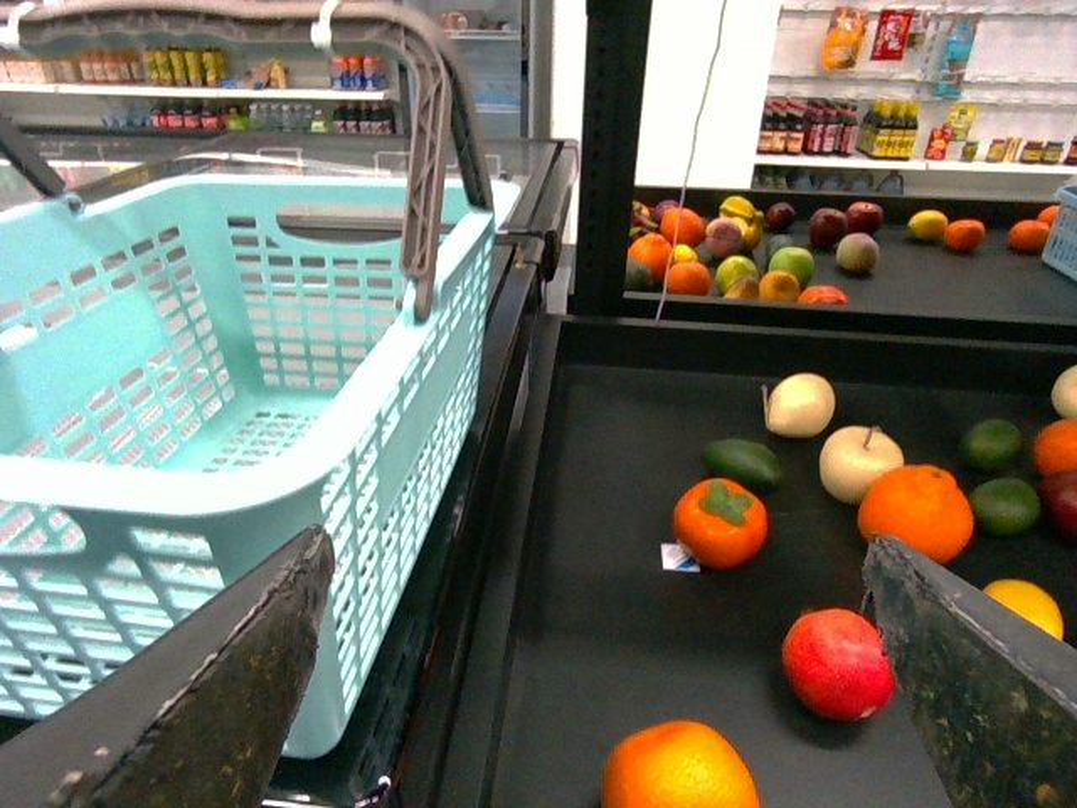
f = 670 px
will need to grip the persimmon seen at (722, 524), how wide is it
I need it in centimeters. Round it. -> 9 cm
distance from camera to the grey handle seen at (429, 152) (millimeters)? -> 255 mm
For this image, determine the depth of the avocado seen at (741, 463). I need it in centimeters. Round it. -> 72 cm
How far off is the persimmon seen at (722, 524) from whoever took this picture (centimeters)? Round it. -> 61 cm
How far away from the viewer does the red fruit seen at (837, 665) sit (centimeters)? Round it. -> 48 cm
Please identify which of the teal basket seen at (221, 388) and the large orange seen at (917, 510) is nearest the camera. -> the teal basket
